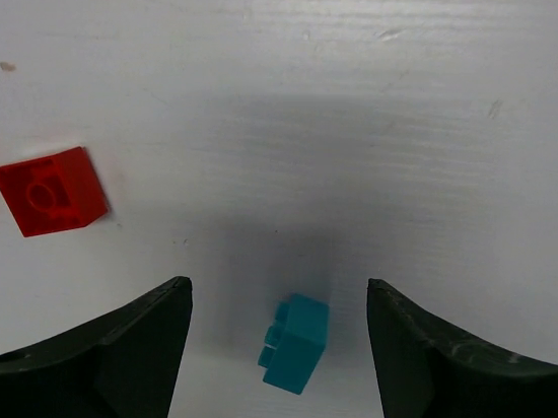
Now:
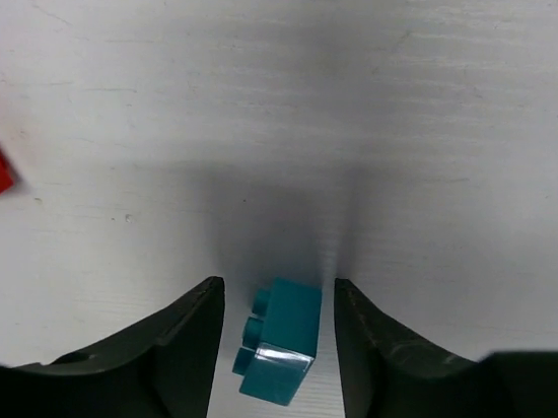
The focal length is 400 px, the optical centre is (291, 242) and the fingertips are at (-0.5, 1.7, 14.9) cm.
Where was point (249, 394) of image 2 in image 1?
[270, 383]
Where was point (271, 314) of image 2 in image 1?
[290, 320]
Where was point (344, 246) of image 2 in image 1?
[348, 270]
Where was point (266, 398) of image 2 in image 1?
[284, 387]
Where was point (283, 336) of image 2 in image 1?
[299, 338]
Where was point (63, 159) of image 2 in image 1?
[146, 196]
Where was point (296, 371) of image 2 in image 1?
[309, 364]
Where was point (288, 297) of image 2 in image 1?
[303, 308]
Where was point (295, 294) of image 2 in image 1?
[309, 307]
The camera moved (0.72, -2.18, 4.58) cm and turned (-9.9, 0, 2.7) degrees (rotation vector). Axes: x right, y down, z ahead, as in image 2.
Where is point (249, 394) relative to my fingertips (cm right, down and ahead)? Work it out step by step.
In image 1: (270, 383)
Lens distortion: small
Corrected for the turn = (270, 383) rotated by (9.9, 0, -2.7) degrees = (276, 310)
Disparity in y = 310 - 394 = -84 px
Pixels from centre = 310 - 242 = 68 px
Depth = (focal length * move down - pixels from centre * move ahead) / disparity = (400 * (-2.18) - 68 * 4.58) / (-84) = (-872 - 311.44) / (-84) = -1183.44 / (-84) = 14.1 cm
Right of the camera = (x - centre x) * depth / focal length = (249 - 291) * 14.1 / 400 = -1.5 cm
Down from the camera = (y - centre y) * depth / focal length = (394 - 242) * 14.1 / 400 = 5.4 cm
Offset = (right, down, depth) - fingertips = (-1.5, 5.4, 14.1) - (-0.5, 1.7, 14.9) = (-1.0, 3.7, -0.8) cm
Is that point where the fingertips would close? maybe
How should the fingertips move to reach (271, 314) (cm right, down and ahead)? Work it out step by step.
In image 1: (290, 320)
Lens distortion: small
Corrected for the turn = (290, 320) rotated by (9.9, 0, -2.7) degrees = (292, 250)
Disparity in y = 250 - 314 = -64 px
Pixels from centre = 250 - 242 = 8 px
Depth = (focal length * move down - pixels from centre * move ahead) / disparity = (400 * (-2.18) - 8 * 4.58) / (-64) = (-872 - 36.64) / (-64) = -908.64 / (-64) = 14.2 cm
Right of the camera = (x - centre x) * depth / focal length = (271 - 291) * 14.2 / 400 = -0.7 cm
Down from the camera = (y - centre y) * depth / focal length = (314 - 242) * 14.2 / 400 = 2.6 cm
Offset = (right, down, depth) - fingertips = (-0.7, 2.6, 14.2) - (-0.5, 1.7, 14.9) = (-0.2, 0.9, -0.7) cm
Is that point where the fingertips would close? yes
